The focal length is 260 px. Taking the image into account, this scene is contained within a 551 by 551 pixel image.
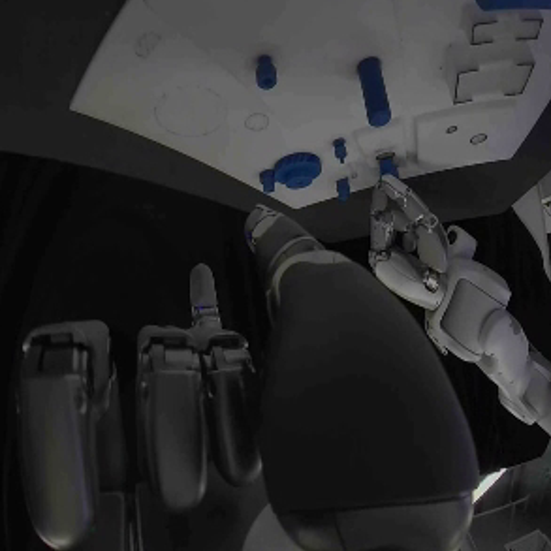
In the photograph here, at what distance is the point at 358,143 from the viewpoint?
0.27 meters

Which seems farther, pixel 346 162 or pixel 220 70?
pixel 346 162

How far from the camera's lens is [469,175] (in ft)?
1.18

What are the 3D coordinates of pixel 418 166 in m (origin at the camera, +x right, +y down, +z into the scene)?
(0.209, -0.130, 0.326)

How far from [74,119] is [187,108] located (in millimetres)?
105

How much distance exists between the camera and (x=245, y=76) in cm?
15.5

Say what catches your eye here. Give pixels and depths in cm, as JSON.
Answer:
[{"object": "board", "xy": [234, 19], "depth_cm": 11.3}]

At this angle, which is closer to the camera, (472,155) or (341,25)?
(341,25)

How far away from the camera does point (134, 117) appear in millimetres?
184

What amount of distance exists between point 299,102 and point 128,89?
0.13 m

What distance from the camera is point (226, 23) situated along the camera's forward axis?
11.5 centimetres

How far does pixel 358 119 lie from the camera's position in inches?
9.19

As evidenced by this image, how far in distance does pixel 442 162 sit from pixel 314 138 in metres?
0.20

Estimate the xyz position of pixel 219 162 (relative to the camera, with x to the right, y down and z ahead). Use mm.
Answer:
(-66, -108, 284)

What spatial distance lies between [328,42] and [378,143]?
155mm

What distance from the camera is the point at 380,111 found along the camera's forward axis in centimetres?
14.4

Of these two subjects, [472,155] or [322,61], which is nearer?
[322,61]

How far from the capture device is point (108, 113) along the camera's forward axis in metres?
0.17
